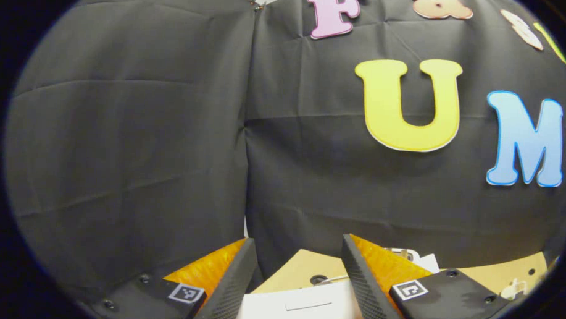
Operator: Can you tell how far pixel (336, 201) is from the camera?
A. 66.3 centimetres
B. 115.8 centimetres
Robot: A
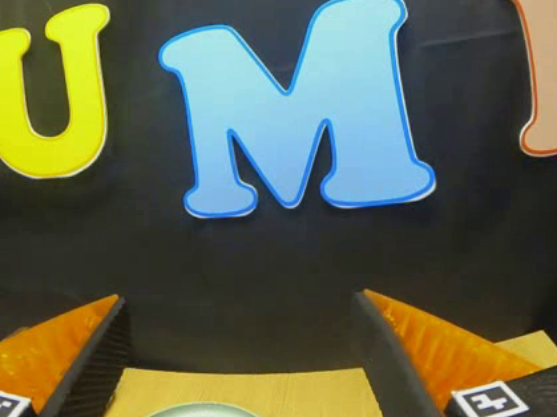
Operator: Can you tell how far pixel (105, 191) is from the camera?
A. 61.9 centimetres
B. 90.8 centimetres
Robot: A
